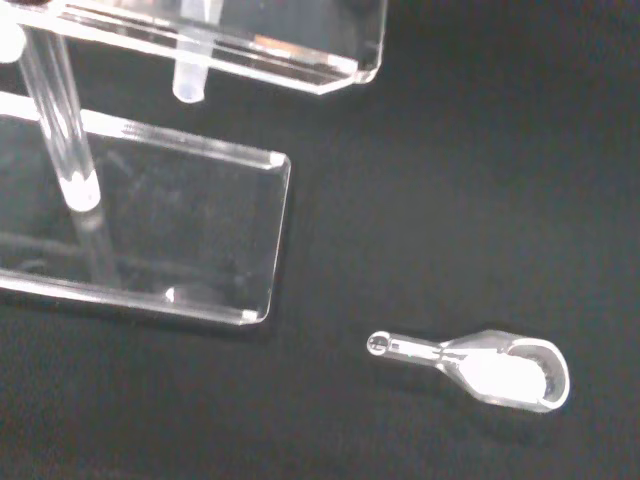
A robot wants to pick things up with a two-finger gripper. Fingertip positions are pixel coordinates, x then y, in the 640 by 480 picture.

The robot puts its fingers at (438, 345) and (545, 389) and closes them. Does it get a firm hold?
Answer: No

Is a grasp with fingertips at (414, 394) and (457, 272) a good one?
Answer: No

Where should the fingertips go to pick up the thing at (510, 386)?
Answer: [[496, 422], [515, 311]]

